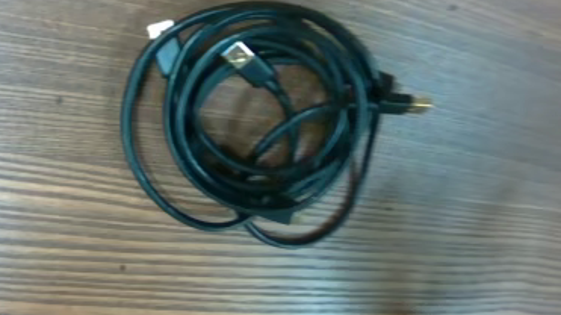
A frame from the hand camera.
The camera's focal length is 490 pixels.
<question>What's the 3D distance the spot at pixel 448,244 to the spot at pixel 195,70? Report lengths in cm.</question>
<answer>roughly 25.0 cm</answer>
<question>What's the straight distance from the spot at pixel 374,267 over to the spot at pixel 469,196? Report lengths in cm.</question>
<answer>roughly 9.1 cm</answer>
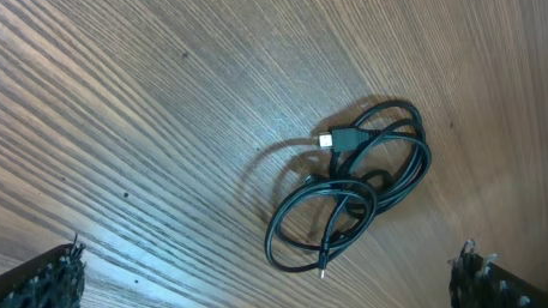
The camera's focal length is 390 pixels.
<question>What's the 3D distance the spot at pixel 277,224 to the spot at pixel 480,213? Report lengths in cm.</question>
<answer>roughly 31.8 cm</answer>
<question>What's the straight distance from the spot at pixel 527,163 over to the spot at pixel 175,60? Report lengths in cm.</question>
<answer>roughly 46.7 cm</answer>
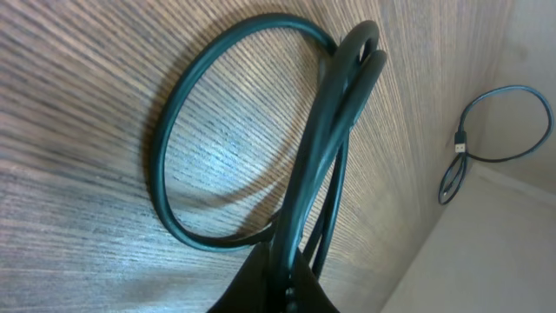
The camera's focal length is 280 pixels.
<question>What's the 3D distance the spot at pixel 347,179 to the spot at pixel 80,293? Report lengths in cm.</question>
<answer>roughly 18.9 cm</answer>
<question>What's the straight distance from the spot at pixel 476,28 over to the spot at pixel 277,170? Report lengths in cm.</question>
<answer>roughly 29.6 cm</answer>
